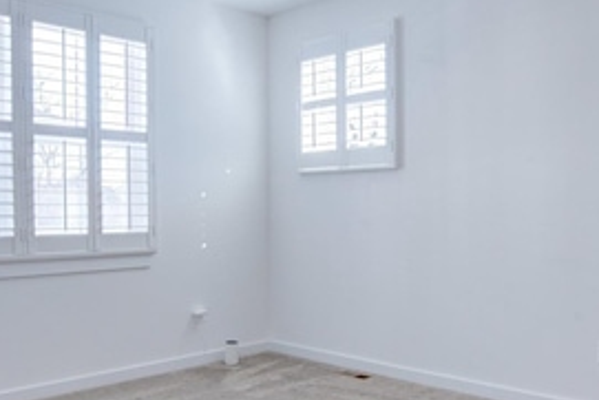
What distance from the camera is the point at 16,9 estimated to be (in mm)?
4019

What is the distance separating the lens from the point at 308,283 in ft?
16.5

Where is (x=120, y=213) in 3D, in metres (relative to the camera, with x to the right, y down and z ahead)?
(-1.17, 0.10, 4.47)

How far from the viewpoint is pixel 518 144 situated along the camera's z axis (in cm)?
384

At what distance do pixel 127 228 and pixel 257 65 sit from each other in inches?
66.9

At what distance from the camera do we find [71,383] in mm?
4195

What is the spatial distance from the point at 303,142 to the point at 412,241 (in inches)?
47.0

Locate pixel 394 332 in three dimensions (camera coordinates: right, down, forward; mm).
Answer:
(647, 901, 4461)

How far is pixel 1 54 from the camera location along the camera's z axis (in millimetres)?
3961

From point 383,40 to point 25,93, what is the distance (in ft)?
7.37

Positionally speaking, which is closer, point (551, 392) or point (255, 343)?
point (551, 392)

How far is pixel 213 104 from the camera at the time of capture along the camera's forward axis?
16.5 ft

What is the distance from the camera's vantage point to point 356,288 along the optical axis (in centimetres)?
470

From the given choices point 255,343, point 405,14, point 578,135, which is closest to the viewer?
point 578,135

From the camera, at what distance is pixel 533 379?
3.74 metres

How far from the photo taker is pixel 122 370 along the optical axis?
442cm

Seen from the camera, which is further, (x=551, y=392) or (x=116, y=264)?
(x=116, y=264)

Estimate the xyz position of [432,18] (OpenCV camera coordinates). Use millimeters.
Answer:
(841, -1132, 4251)

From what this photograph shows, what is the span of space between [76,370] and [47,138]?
145cm

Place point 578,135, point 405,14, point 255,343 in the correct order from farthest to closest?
1. point 255,343
2. point 405,14
3. point 578,135

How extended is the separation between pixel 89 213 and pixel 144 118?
0.75 metres

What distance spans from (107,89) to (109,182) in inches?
23.5
